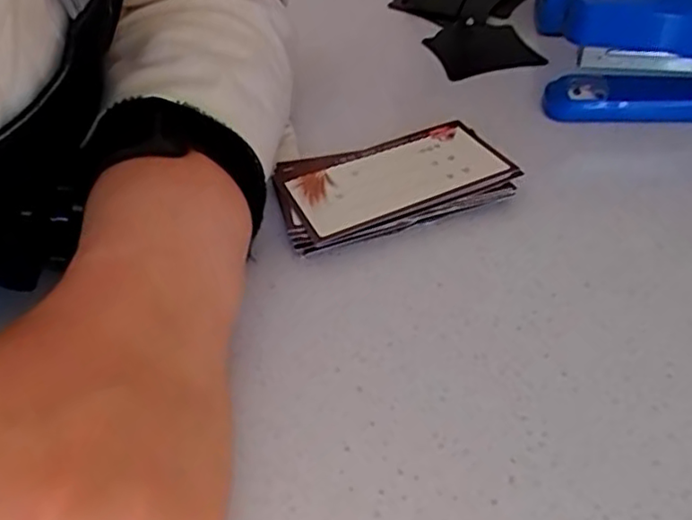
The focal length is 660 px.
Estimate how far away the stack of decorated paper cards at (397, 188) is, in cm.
27.4
